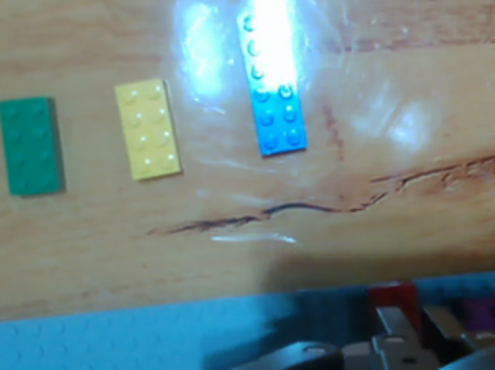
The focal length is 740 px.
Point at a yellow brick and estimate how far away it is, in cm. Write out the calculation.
Location: (142, 96)
Edge pixels: (139, 83), (157, 177)
Size in pixels = √((157 - 139)² + (177 - 83)²) = 96 px
True size ≈ 3.2 cm
Distance = focal length × true size / size in pixels = 740 × 3.2 / 96 = 24.7 cm
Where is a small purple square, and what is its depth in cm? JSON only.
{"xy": [489, 313], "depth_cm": 25.5}
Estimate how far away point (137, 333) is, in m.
0.26
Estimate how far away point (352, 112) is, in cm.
26.2
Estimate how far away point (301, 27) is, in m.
0.26
